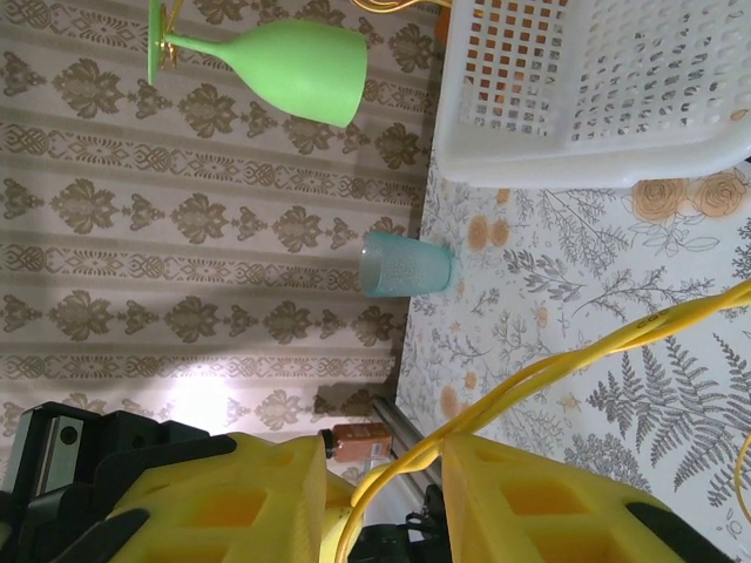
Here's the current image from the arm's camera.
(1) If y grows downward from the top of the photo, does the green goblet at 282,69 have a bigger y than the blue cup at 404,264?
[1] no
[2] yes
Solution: [1] no
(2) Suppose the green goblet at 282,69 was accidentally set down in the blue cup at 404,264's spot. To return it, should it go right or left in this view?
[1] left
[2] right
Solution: [1] left
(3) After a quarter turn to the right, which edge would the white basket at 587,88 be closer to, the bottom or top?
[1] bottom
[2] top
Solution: [1] bottom
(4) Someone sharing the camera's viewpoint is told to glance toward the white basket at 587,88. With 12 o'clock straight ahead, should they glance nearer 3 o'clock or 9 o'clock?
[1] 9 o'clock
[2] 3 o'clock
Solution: [2] 3 o'clock
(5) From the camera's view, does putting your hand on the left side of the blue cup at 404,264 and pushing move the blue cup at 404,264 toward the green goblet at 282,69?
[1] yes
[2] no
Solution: [2] no
